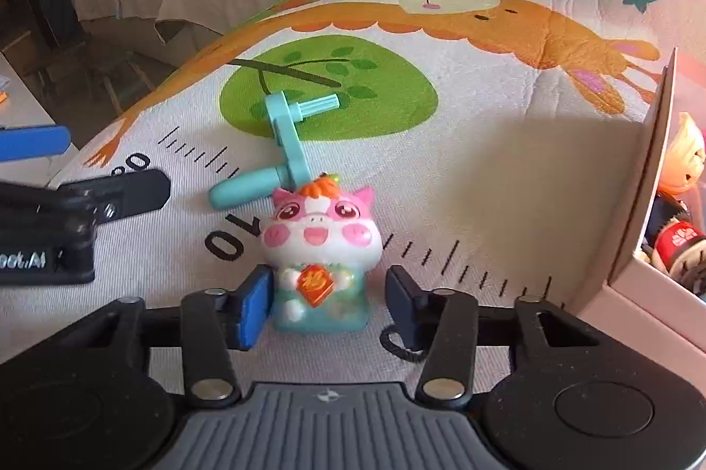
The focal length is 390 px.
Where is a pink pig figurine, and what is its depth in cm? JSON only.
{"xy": [321, 237], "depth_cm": 13.3}
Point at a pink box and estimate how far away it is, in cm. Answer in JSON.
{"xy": [626, 299], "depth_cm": 9.5}
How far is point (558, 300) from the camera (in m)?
0.151
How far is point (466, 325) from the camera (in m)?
0.076
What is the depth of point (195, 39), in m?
1.055
